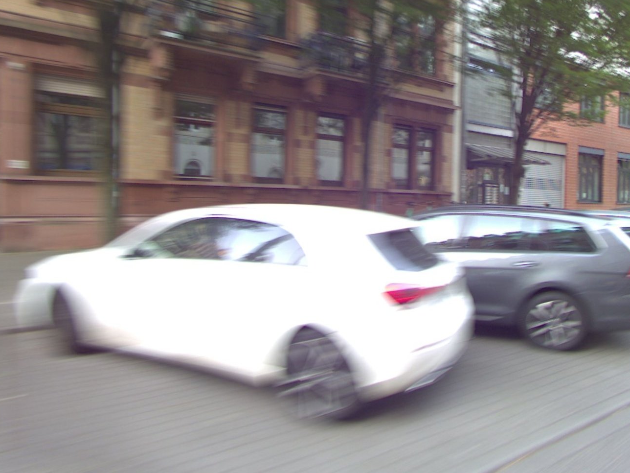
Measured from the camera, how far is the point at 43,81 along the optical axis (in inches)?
423

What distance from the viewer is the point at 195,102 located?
1364 centimetres

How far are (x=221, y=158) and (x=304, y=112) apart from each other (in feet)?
8.84

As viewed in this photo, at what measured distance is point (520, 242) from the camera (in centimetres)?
508

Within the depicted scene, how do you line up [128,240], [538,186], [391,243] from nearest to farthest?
1. [391,243]
2. [128,240]
3. [538,186]

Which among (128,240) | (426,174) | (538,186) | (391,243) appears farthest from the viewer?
(538,186)

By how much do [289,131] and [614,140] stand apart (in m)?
17.9

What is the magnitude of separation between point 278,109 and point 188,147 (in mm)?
4729

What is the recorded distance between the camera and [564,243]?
4990mm

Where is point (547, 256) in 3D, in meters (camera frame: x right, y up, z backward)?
(2.46, -0.20, -4.96)

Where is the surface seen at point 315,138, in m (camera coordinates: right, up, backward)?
(0.04, 3.24, -16.66)

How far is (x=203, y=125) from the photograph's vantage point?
1439 centimetres

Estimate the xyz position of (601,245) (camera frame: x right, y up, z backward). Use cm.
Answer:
(299, -9, -483)

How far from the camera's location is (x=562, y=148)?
2035 centimetres

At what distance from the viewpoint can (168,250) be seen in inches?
169

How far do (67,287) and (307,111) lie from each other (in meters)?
9.77

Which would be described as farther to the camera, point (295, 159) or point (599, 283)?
point (295, 159)

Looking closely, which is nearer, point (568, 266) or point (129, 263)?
point (129, 263)

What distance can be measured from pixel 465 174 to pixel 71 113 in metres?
12.3

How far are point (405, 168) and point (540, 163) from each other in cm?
611

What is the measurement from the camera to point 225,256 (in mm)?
3833

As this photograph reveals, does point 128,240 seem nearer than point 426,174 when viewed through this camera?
Yes

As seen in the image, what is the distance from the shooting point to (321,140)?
16.4 m
